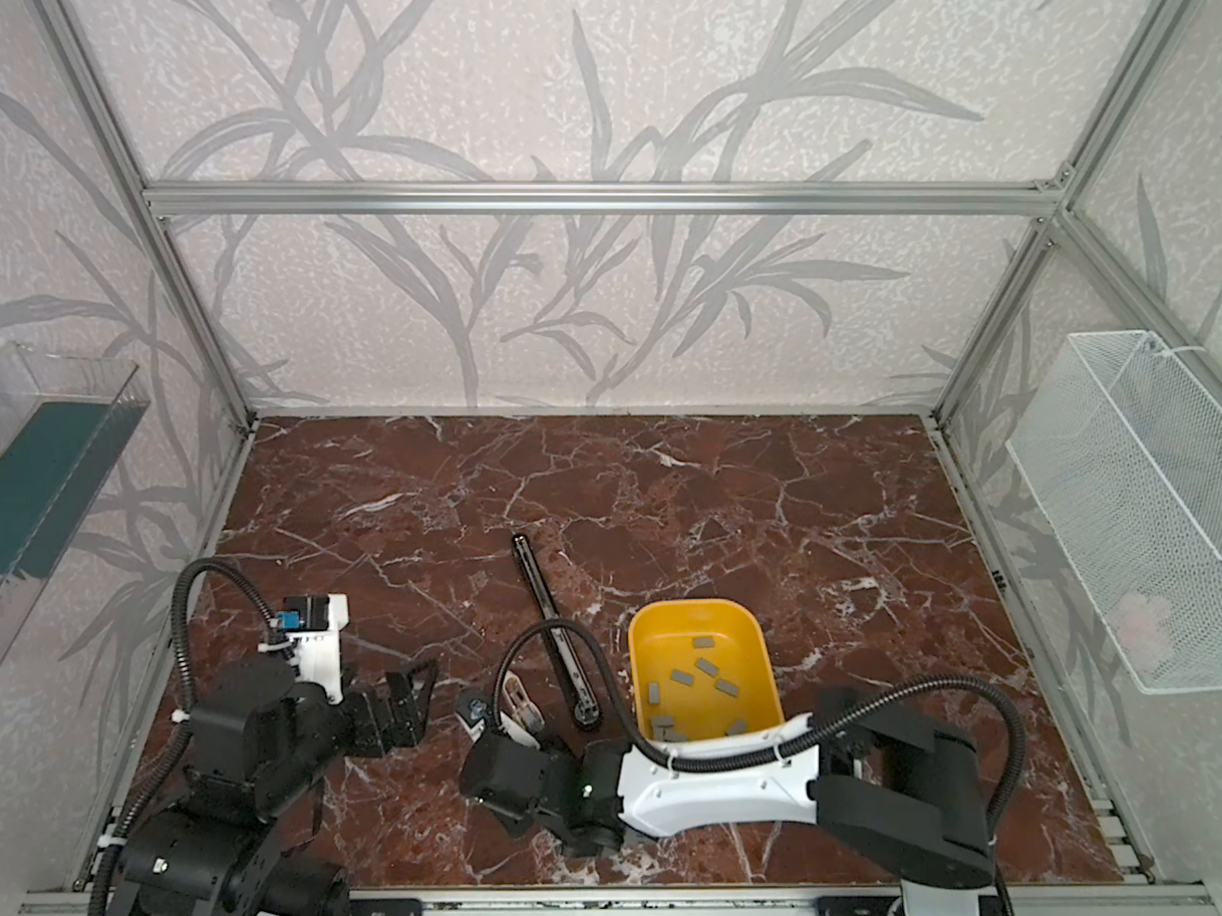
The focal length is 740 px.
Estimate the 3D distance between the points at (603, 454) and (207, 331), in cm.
63.0
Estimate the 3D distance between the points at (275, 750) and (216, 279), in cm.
78.3
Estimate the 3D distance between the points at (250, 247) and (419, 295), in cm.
24.0
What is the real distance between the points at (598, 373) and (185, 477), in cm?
66.4
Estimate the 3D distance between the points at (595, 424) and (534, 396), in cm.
11.8
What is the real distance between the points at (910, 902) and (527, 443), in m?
0.796
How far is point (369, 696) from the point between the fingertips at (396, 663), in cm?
10.7
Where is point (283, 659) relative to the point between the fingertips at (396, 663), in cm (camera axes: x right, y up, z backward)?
-4.6, 4.6, 17.0
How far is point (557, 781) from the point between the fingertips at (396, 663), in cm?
19.1
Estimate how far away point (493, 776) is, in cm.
62.0
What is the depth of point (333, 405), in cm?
127.4
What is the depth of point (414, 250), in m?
1.045
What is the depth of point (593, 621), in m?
0.996
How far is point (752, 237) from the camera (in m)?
1.039
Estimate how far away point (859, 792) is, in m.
0.454
